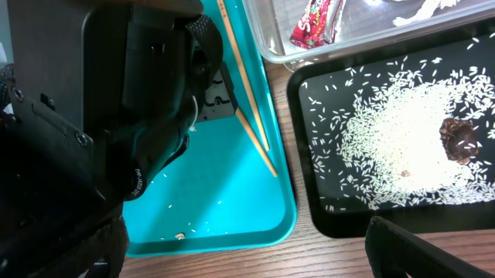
Okay so which is closer to the fingers, the red wrapper at (308, 38) or the black tray at (425, 218)?
A) the red wrapper
B) the black tray
A) the red wrapper
Lateral shift needed to align the end effector with the teal tray at (233, 203)?
Left 0.7 in
remaining gripper advance to the teal tray at (233, 203)?
A) 7.7 in
B) 5.2 in
A) 7.7 in
